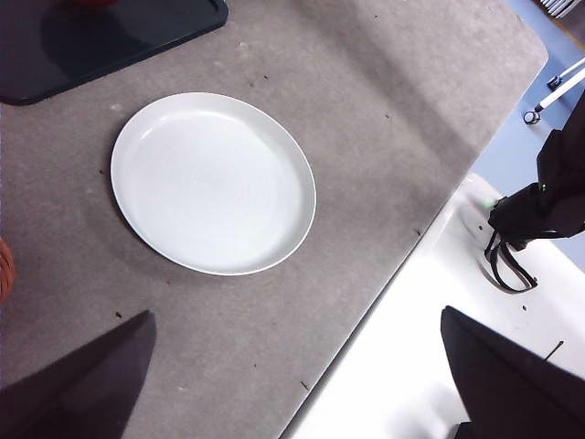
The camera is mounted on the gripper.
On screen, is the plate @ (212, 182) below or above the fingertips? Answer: above
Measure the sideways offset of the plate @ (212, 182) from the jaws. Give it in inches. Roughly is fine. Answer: left by 3
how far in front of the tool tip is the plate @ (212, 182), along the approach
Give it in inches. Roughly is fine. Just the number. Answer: 11
